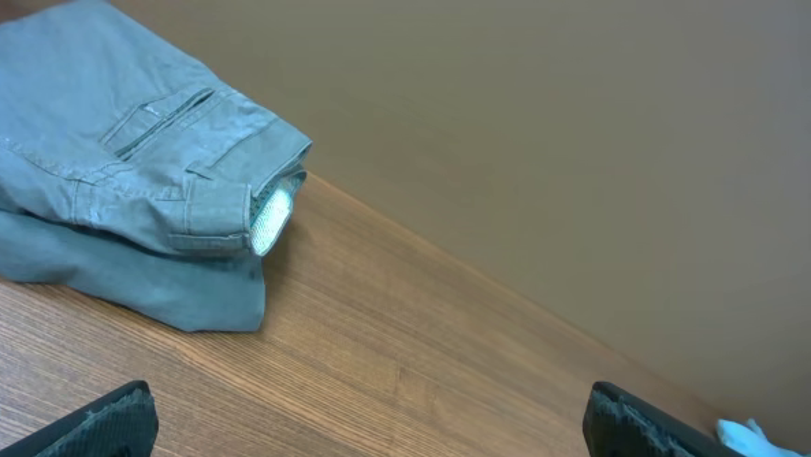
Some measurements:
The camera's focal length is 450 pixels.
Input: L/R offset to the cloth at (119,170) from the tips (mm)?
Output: For the cloth at (119,170): 168 mm to the left.
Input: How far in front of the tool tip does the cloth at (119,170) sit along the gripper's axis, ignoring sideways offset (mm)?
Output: Estimated 213 mm.
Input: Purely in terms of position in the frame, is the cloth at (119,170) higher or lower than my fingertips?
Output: In the frame, the cloth at (119,170) appears higher than the fingertips.
